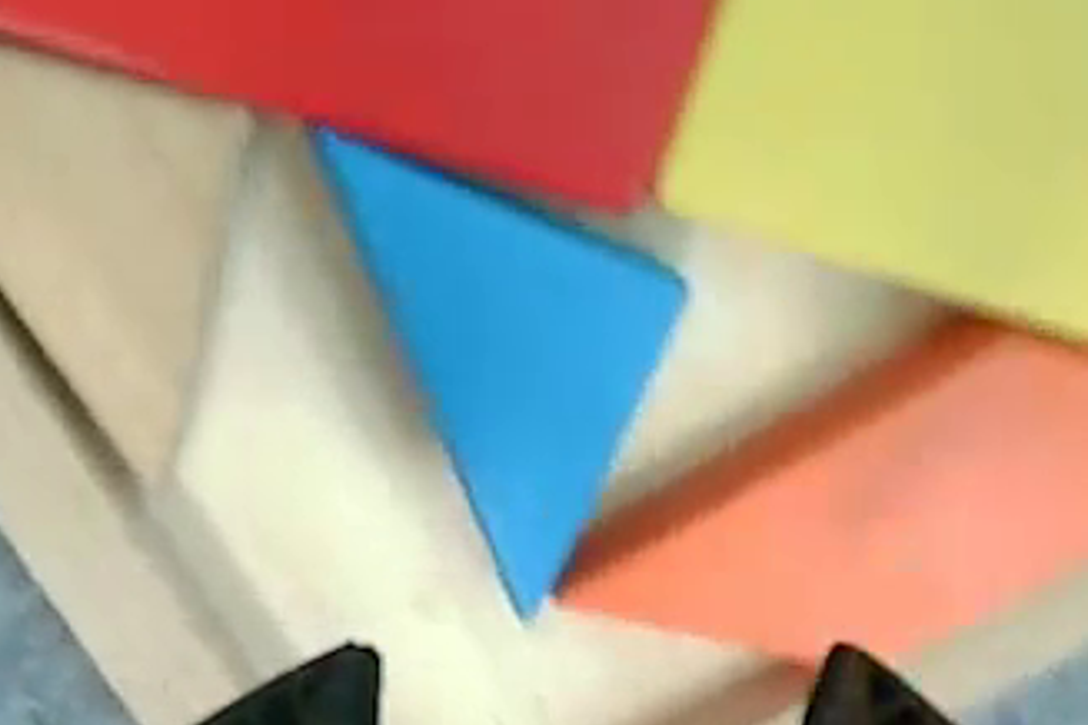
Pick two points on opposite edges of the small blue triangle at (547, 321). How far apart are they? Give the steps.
True size ≈ 2.4 cm
Opposite edges: (416, 377), (674, 269)
Size in pixels = √((674 − 416)² + (377 − 269)²) = 280 px
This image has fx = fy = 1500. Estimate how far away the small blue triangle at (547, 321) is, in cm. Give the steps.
Depth = focal length × true size / size in pixels = 1500 × 2.4 / 280 = 12.9 cm
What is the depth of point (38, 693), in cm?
14.2
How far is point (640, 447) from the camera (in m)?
0.140
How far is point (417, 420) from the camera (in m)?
0.136
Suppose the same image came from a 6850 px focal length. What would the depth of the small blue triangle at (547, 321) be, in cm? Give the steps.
Depth = focal length × true size / size in pixels = 6850 × 2.4 / 280 = 58.7 cm
